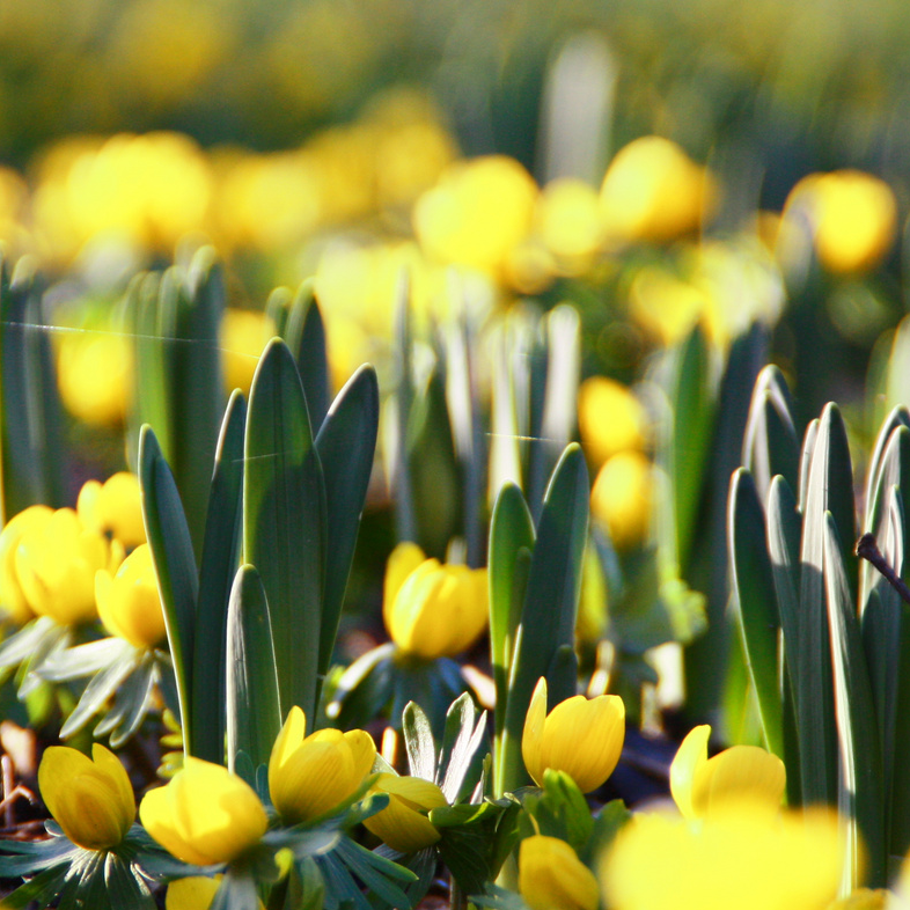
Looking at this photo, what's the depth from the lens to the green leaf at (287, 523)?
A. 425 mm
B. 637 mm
A
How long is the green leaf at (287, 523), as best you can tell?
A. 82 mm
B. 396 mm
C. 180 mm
A
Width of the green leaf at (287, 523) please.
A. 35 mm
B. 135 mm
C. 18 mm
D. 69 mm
C
